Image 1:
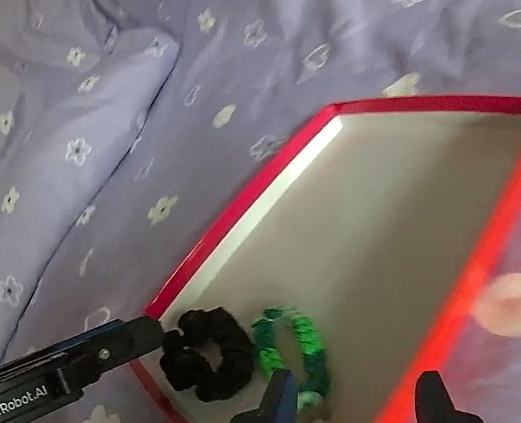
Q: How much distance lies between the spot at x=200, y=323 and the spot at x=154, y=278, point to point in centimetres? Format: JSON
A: {"answer_cm": 12.5}
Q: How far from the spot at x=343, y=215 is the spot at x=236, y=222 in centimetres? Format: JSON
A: {"answer_cm": 9.5}
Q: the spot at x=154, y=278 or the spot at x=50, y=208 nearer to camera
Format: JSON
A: {"answer": "spot at x=154, y=278"}
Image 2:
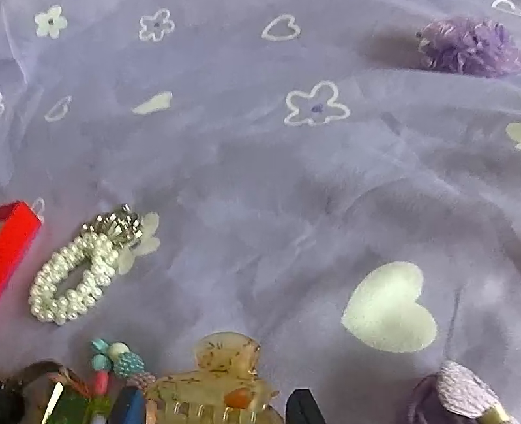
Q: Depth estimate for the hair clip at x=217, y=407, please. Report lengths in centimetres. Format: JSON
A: {"answer_cm": 11.4}
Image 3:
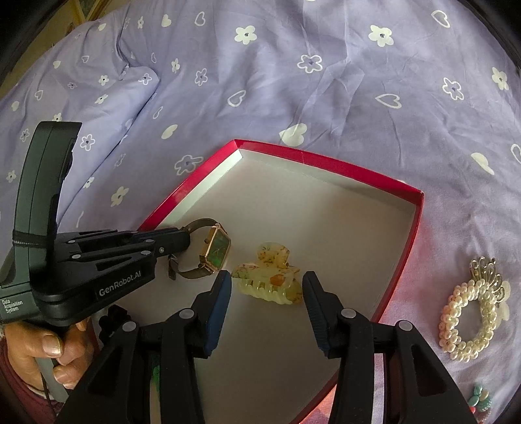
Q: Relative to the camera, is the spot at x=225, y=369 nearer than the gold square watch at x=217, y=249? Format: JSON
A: {"answer": true}
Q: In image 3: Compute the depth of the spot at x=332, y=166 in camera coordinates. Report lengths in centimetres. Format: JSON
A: {"answer_cm": 16.3}
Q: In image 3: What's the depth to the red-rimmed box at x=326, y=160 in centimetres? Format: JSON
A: {"answer_cm": 16.4}
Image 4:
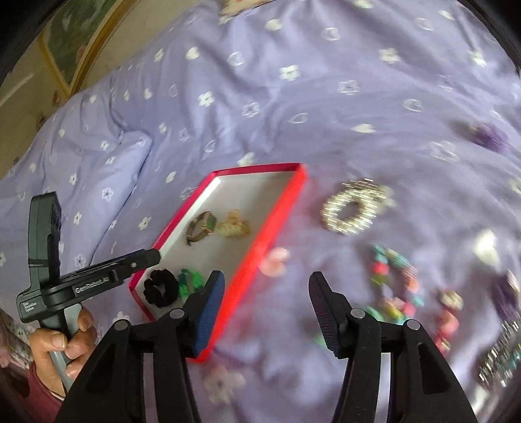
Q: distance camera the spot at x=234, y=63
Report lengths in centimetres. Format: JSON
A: {"answer_cm": 37.6}
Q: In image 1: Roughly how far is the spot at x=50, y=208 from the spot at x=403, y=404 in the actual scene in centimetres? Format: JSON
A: {"answer_cm": 60.3}
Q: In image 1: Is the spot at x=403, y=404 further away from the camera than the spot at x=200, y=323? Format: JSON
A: {"answer": false}
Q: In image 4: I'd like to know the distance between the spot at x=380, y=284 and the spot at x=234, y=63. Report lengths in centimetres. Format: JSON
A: {"answer_cm": 53.6}
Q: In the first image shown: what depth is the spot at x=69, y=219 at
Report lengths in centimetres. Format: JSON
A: {"answer_cm": 59.8}
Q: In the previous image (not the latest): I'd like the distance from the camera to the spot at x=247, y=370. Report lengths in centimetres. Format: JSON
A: {"answer_cm": 10.4}
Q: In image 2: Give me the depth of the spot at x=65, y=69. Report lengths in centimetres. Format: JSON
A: {"answer_cm": 42.9}
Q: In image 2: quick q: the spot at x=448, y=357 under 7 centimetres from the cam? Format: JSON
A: {"answer": false}
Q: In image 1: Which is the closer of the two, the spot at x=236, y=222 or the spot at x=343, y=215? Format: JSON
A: {"answer": "spot at x=343, y=215"}
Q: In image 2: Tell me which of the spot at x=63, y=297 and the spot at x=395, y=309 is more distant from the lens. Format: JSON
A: {"answer": "spot at x=63, y=297"}
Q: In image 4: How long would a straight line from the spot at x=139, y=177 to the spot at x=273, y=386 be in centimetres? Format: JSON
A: {"answer_cm": 76.2}
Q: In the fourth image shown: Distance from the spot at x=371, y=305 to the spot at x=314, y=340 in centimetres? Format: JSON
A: {"answer_cm": 5.8}
